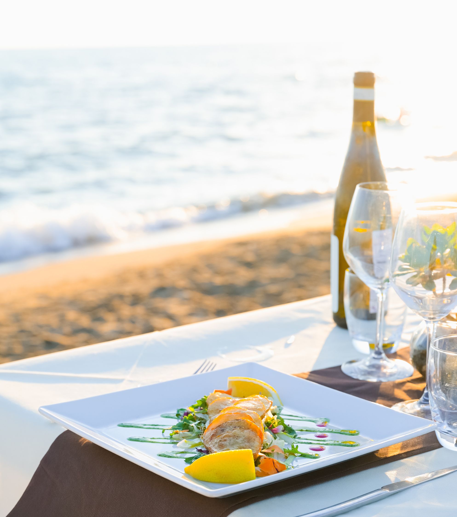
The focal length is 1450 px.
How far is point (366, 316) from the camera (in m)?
1.705
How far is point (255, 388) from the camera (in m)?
1.517
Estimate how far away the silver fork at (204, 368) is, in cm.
167.7
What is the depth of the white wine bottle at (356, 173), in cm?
182.9
